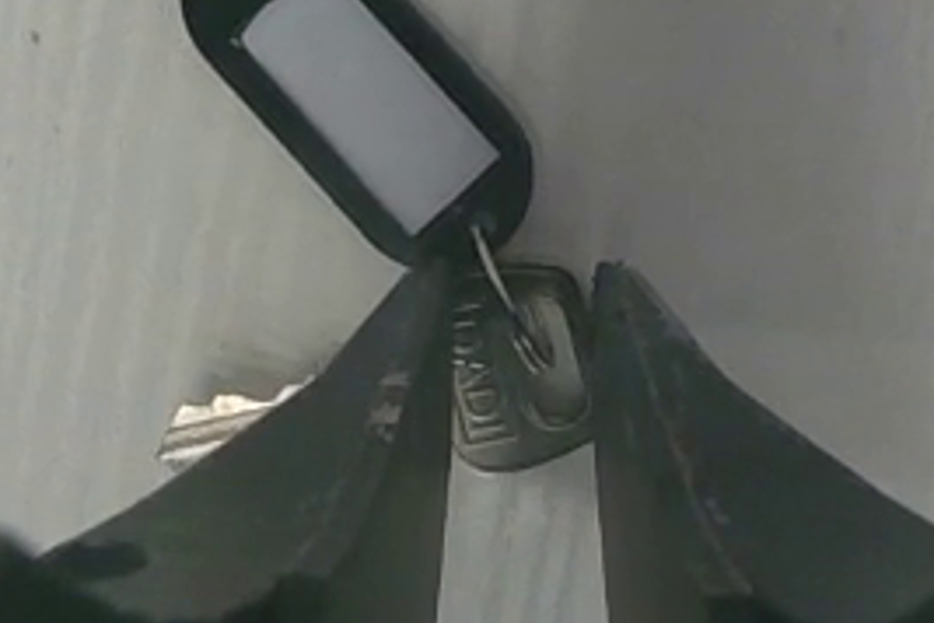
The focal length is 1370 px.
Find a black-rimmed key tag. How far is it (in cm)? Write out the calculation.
Location: (299, 19)
Edge pixels: (284, 146), (424, 19)
Span in the image = sqrt((424 - 284)^2 + (146 - 19)^2) = 189 px
Real span: about 2.2 cm
Depth = focal length * real span / span in the image = 1370 * 2.2 / 189 = 15.9 cm
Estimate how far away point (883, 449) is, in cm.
15.0
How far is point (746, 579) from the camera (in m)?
0.070
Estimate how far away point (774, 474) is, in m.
0.089
